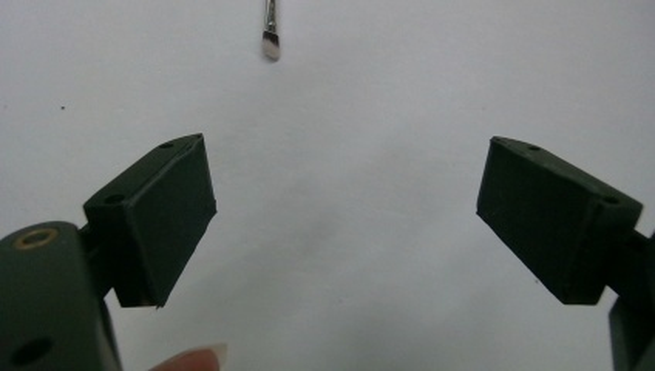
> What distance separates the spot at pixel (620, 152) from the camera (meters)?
0.166m.
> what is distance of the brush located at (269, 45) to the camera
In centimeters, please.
17.9cm.
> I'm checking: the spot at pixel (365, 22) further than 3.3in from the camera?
Yep.
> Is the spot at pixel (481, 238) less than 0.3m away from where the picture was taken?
Yep.
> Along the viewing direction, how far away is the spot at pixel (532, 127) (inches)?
6.7in.
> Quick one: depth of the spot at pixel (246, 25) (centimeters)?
18.8cm.
